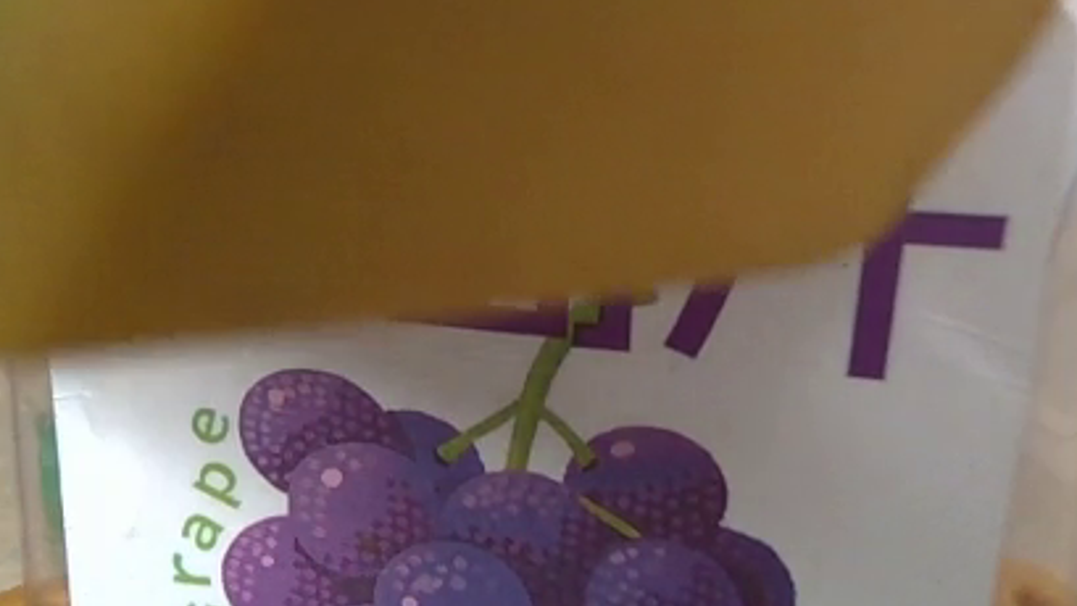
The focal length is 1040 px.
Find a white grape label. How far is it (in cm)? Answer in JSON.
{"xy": [583, 583], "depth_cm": 5.5}
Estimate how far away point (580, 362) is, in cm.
5.4
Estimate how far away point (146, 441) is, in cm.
5.6
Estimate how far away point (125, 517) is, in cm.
5.7
